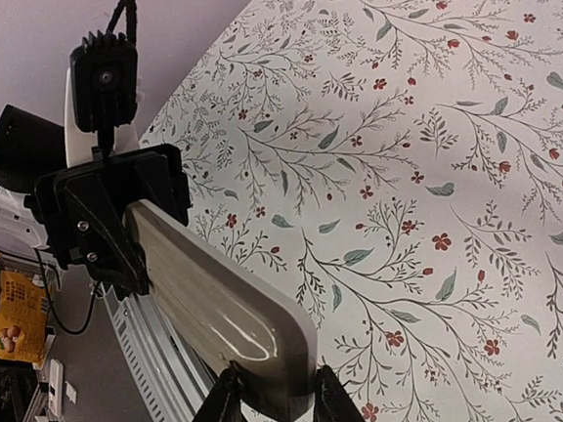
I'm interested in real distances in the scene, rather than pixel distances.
the spot at pixel (195, 226) / the spot at pixel (292, 343) distance: 0.397 m
the spot at pixel (451, 339)/the spot at pixel (195, 226) closer to camera: the spot at pixel (451, 339)
the spot at pixel (292, 343) z-depth: 0.081 m
3D distance between the spot at pixel (236, 94) and the spot at pixel (451, 339): 0.446 m
estimated 3D distance, the spot at pixel (4, 308) to the spot at pixel (524, 312): 0.849 m
